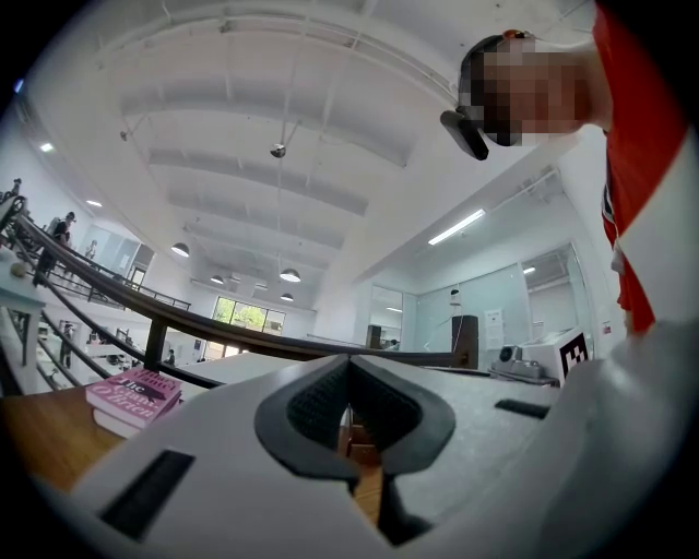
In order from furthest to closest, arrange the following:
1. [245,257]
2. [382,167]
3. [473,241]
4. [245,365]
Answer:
1. [245,257]
2. [473,241]
3. [382,167]
4. [245,365]

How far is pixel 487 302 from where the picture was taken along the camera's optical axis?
8.962 ft

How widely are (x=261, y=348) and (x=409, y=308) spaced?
419.4 centimetres

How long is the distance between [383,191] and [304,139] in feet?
5.378

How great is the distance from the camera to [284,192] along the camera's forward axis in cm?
318.6

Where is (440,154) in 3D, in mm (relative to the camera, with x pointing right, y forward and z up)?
(1048, 1487, 1418)

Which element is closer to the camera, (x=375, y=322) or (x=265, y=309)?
(x=375, y=322)

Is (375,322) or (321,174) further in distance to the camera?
(375,322)

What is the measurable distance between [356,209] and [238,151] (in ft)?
8.703

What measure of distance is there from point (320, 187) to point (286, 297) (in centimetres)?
460.0

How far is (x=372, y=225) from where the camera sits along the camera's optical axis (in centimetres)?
298.8

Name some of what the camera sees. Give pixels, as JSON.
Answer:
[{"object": "pink book", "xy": [133, 395]}]

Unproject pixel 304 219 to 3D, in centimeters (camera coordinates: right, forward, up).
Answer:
(-115.4, 402.6, 148.8)

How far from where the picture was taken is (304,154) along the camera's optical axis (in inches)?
93.72

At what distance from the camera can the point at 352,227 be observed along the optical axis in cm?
409.0

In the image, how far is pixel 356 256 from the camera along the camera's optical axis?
11.368ft

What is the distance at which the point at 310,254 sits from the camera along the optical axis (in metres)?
5.365

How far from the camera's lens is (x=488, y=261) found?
2767 millimetres
